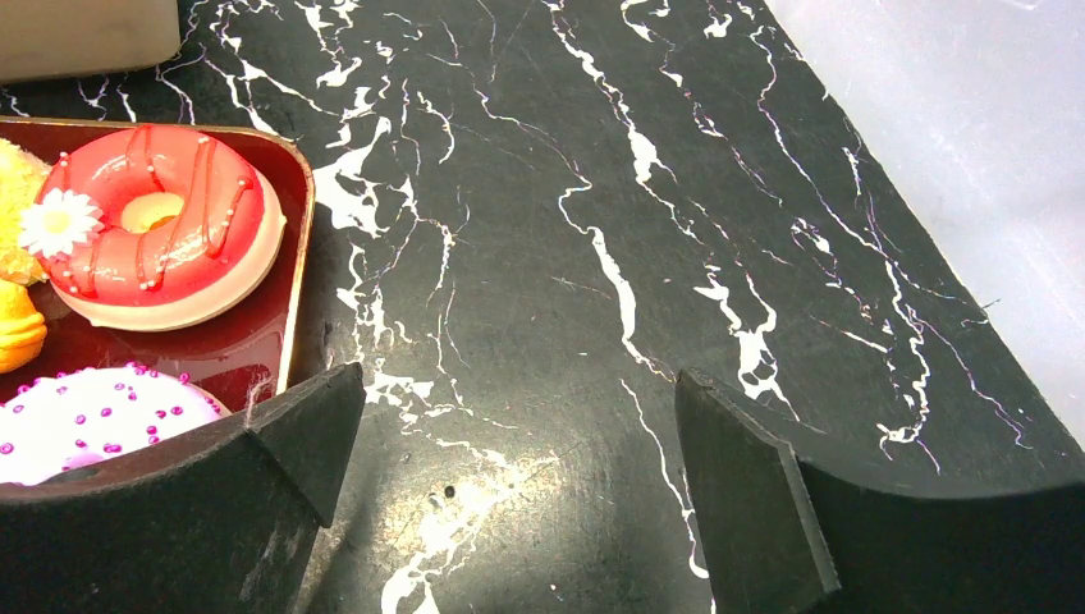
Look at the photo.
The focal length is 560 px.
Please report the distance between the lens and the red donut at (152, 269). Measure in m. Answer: Its depth is about 0.156 m.
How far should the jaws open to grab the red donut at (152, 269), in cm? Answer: About 6.6 cm.
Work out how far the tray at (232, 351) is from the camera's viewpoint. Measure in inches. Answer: Close to 7.0 in.
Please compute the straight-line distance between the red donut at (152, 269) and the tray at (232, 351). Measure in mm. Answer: Close to 35 mm.
